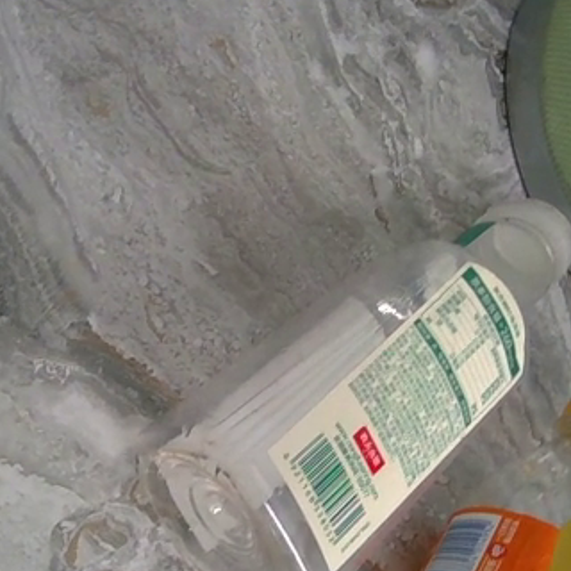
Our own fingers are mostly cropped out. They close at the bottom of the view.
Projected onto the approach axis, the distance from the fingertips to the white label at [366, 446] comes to 3.3 inches.
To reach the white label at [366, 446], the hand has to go right.
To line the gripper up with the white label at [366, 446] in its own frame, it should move 1.8 inches to the right and 1.8 inches down.
